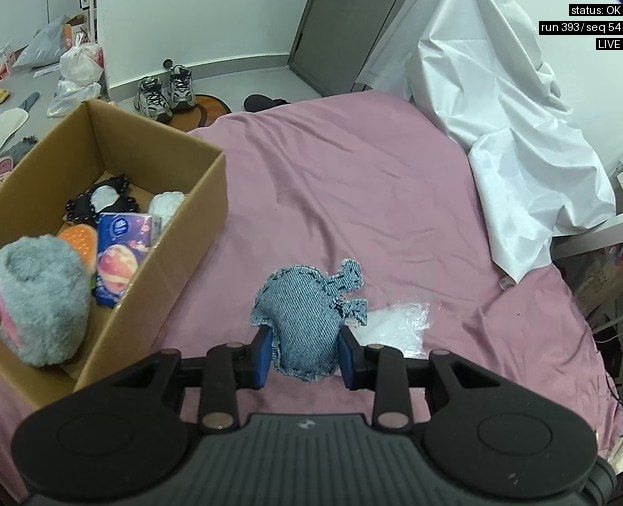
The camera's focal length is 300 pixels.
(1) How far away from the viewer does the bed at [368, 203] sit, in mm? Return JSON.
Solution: {"result_mm": 322}
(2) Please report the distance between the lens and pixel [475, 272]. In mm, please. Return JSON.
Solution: {"result_mm": 320}
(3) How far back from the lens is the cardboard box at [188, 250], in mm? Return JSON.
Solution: {"result_mm": 186}
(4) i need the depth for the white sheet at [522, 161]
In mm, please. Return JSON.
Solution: {"result_mm": 458}
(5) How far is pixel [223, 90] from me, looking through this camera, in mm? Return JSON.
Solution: {"result_mm": 1085}
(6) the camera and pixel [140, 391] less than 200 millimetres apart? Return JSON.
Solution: {"result": true}
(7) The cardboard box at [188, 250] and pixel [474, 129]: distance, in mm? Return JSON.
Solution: {"result_mm": 512}
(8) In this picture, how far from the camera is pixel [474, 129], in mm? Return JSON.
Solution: {"result_mm": 451}
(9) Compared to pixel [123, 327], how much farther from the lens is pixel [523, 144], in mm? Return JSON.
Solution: {"result_mm": 313}
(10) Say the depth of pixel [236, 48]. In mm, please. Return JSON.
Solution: {"result_mm": 1080}
